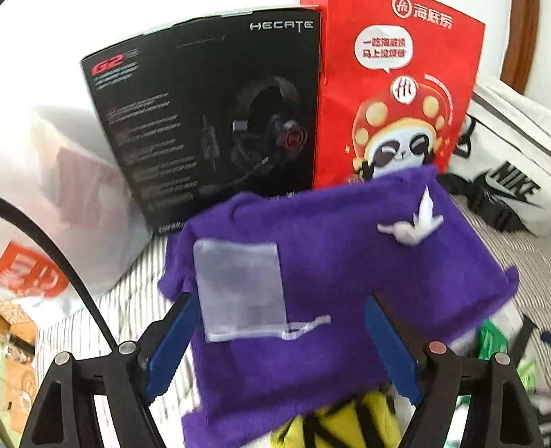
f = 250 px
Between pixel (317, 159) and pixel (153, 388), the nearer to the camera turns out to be pixel (153, 388).
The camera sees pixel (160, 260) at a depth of 28.0 centimetres.
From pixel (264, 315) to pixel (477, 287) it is 24.6 centimetres.
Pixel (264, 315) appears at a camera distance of 22.2 centimetres.
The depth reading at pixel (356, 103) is 23.1 centimetres.
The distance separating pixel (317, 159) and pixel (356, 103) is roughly 7.9 centimetres.
